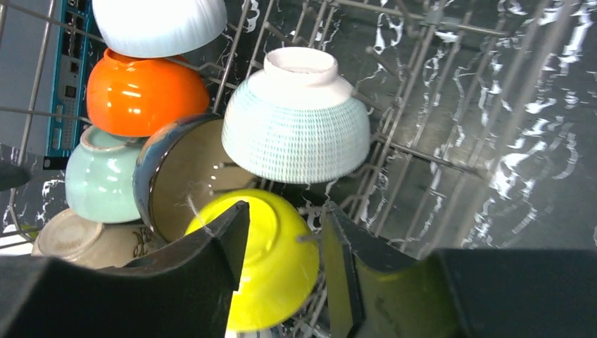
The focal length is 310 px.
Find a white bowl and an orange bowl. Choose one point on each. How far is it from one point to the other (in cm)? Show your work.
White bowl: pixel (150, 28), depth: about 24.9 cm
Orange bowl: pixel (146, 91), depth: about 26.8 cm
Difference in the image plane: about 4.9 cm
Depth difference = 26.8 - 24.9 = 1.9 cm
Straight-line distance = sqrt(difference in the image plane^2 + depth difference^2) = sqrt(4.9^2 + 1.9^2) = 5.3 cm
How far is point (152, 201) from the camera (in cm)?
21.8
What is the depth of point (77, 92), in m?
0.458
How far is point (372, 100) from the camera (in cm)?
30.6
